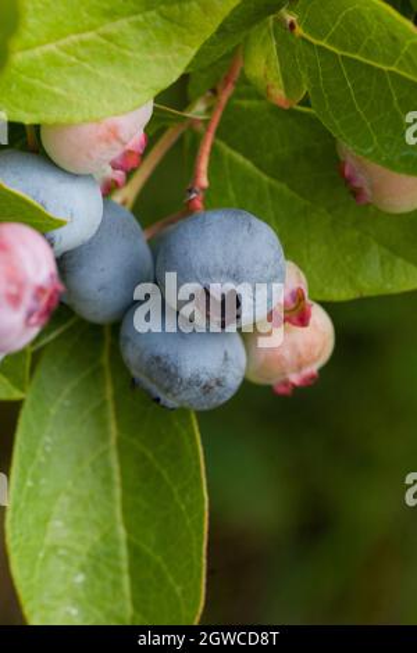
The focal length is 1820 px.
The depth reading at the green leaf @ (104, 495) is 246mm.
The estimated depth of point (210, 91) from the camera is 231mm.
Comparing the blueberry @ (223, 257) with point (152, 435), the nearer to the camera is the blueberry @ (223, 257).
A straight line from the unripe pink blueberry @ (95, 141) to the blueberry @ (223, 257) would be 19mm long.
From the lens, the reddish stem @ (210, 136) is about 218mm away.
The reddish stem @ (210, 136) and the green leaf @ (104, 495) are 55mm apart.
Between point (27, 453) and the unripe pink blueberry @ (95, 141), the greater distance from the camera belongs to point (27, 453).
